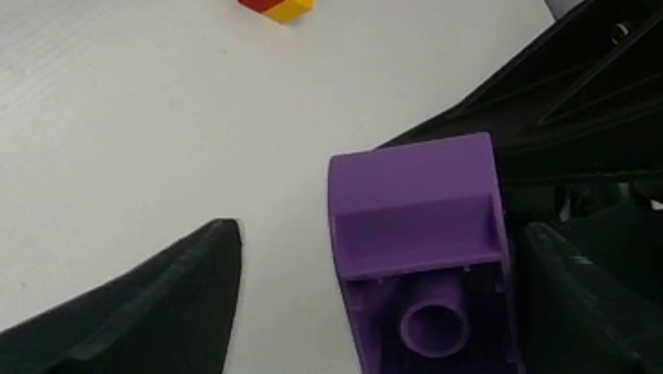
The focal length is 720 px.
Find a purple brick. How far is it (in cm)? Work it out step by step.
Position in the image: (416, 217)
Opposite edges: (343, 296), (510, 270)
Apparent span = sqrt((510 - 343)**2 + (296 - 270)**2) = 169 px
Actual span ~ 3.2 cm
Depth = focal length * actual span / apparent span = 720 * 3.2 / 169 = 13.6 cm
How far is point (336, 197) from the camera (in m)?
0.135
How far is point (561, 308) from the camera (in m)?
0.107
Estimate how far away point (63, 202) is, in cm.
35.7
